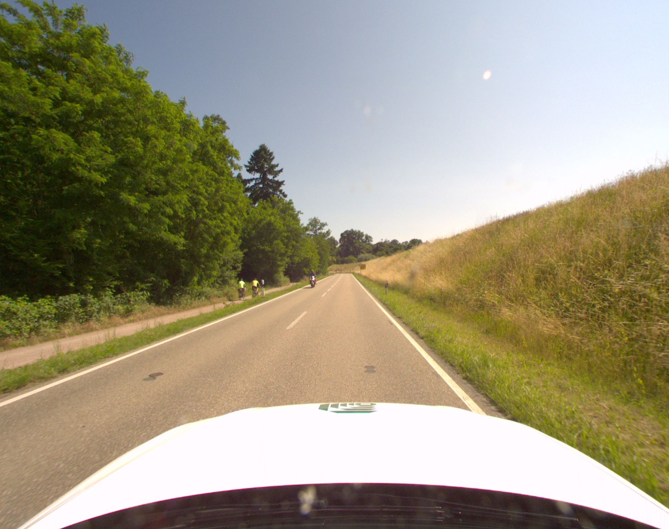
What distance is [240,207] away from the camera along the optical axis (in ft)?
77.2

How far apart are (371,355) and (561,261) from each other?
6833mm

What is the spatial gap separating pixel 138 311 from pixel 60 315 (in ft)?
14.7

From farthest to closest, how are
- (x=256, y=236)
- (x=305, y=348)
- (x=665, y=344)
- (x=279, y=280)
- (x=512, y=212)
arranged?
(x=279, y=280)
(x=256, y=236)
(x=512, y=212)
(x=305, y=348)
(x=665, y=344)

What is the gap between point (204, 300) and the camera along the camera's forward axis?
24767mm

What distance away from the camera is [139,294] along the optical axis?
698 inches

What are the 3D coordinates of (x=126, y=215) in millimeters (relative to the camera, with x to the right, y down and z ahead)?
(-8456, -1949, 14594)

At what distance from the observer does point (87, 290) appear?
14251 mm

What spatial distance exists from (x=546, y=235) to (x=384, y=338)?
7674mm

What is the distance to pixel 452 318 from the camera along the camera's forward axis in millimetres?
10231

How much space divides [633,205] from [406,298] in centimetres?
1008

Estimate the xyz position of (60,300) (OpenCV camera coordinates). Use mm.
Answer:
(-10279, 1337, 13451)

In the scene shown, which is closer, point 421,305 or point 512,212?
point 421,305

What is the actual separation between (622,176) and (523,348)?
38.4ft

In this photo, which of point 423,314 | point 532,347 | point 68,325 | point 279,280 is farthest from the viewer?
point 279,280

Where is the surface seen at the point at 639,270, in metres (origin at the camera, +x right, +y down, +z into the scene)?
(5.24, 0.10, 5.91)

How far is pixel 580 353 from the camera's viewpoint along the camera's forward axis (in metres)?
5.00

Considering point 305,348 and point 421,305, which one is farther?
point 421,305

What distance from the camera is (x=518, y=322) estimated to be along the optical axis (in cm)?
729

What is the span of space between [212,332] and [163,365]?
10.8 feet

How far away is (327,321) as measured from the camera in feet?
34.9

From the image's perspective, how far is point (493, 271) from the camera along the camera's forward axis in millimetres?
12649

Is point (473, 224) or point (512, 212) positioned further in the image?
point (473, 224)
